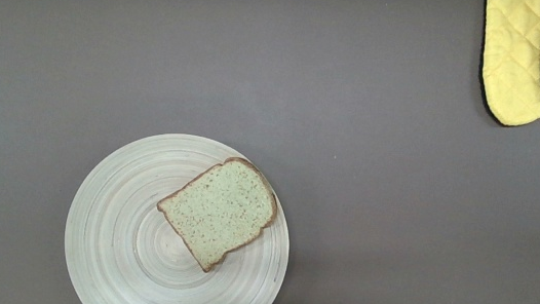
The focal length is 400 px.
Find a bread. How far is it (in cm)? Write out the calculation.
Position in the image: (222, 210)
Opposite edges: (199, 176), (246, 243)
Size in pixels = √((246 − 199)² + (243 − 176)²) = 82 px
Physical size ≈ 10.8 cm
Depth = focal length × physical size / size in pixels = 400 × 10.8 / 82 = 52.7 cm
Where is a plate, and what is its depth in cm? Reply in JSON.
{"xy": [138, 279], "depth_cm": 56.0}
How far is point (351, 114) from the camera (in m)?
0.555
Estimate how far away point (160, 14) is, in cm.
55.3
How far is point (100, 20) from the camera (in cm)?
55.5
